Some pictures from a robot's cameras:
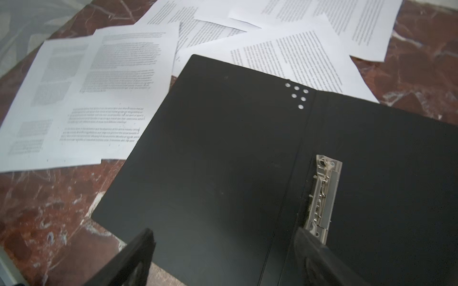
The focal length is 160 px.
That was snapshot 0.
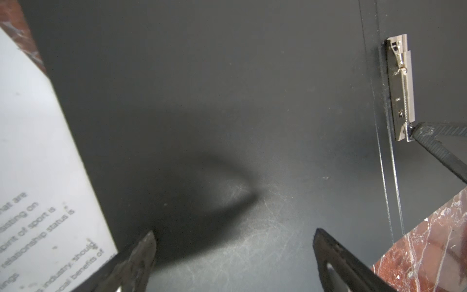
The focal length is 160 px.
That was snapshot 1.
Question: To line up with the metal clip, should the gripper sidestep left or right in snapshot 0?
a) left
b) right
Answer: b

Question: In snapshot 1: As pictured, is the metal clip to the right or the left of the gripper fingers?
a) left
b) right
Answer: b

